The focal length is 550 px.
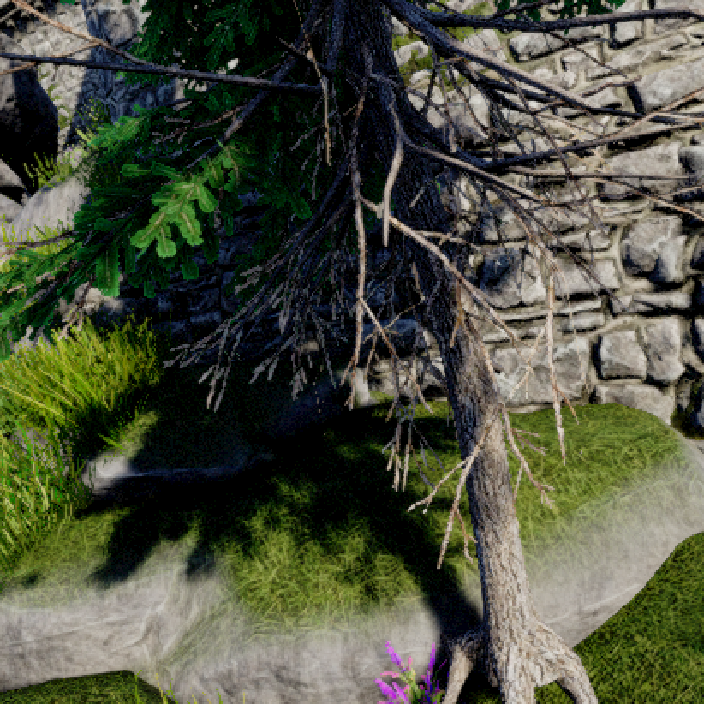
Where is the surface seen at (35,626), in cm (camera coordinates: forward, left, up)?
(368, 227, -197)

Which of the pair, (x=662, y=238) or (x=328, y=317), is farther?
(x=328, y=317)

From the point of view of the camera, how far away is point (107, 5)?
24.3ft

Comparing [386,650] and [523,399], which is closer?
[386,650]

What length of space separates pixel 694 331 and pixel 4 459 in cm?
591

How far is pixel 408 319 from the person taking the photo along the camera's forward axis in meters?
5.84

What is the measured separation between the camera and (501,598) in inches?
112

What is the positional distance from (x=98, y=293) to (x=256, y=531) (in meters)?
4.54

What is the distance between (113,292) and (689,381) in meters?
4.92

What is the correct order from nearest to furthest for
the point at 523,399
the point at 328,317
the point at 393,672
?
the point at 393,672 < the point at 523,399 < the point at 328,317

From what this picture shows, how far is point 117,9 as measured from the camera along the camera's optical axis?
7.34m

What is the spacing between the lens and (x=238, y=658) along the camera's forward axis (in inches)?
134

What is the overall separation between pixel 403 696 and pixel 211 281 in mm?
5025

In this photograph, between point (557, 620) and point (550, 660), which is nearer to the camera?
point (550, 660)

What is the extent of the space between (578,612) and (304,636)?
5.88 feet

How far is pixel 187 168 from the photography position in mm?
1994

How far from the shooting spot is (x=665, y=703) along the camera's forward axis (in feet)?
9.81

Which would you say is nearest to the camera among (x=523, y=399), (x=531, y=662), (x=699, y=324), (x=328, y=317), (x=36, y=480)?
(x=531, y=662)

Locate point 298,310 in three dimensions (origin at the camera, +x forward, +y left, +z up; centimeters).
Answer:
(319, 31, 23)

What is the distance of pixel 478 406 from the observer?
2.74 m

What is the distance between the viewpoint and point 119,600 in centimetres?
375

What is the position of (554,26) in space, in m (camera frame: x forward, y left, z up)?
(2.02, -0.69, 1.12)

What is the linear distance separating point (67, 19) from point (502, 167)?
93.3 ft
